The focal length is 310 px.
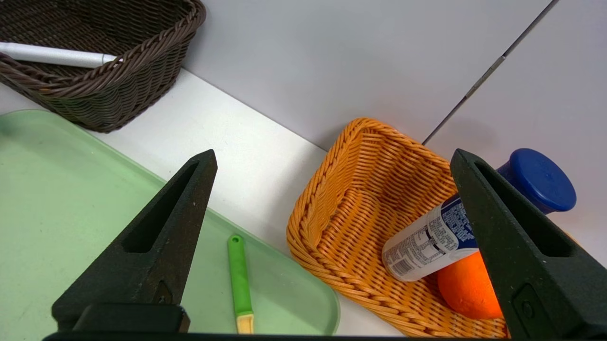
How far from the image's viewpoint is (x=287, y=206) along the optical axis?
35.7 centimetres

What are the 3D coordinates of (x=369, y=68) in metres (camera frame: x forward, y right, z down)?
(0.318, 0.065, -0.108)

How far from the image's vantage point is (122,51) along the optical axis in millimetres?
400

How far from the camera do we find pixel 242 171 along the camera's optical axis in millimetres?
367

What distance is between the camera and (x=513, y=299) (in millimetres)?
76

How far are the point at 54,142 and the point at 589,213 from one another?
22.12 inches

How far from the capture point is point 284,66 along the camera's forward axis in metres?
0.361

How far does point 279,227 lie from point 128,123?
0.701ft

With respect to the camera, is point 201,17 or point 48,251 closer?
point 48,251

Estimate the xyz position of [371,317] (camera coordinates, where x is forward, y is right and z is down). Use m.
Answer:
(0.309, 0.066, 0.147)

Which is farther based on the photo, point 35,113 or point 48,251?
point 35,113

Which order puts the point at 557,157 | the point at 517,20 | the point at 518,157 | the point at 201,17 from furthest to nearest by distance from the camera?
the point at 201,17, the point at 557,157, the point at 517,20, the point at 518,157

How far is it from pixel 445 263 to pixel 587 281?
0.762 ft

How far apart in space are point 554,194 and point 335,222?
0.200m

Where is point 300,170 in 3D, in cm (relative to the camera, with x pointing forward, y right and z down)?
(39.4, -0.7, -0.2)

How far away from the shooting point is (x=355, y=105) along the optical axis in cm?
35.6

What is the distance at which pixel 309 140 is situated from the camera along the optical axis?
1.398 ft

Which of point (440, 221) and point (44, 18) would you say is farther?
point (44, 18)

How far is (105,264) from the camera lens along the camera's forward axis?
0.226 feet

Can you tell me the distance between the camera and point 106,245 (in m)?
0.273

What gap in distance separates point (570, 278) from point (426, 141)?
0.302 metres

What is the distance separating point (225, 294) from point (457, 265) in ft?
0.725

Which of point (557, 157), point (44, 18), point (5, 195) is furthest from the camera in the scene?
point (44, 18)
